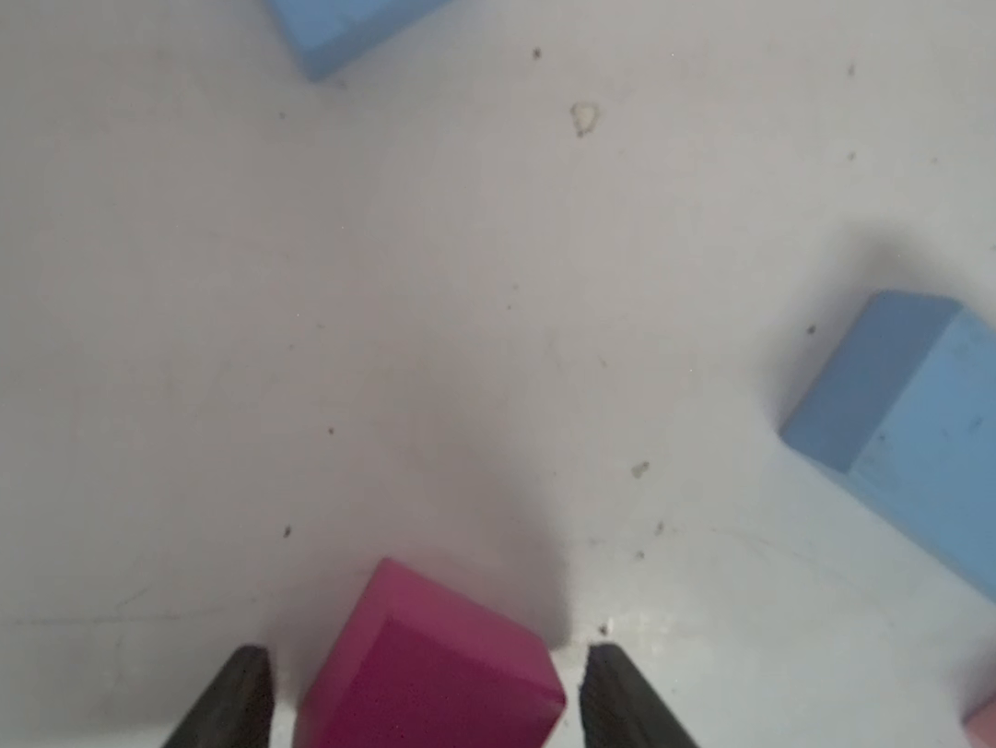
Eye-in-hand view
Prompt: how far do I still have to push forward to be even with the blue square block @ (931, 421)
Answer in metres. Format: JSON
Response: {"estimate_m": 0.010}

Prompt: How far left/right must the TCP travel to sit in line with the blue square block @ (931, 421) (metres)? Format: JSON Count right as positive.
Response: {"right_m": 0.070}

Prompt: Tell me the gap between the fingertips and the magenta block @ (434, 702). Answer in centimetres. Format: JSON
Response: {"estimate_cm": 1.3}

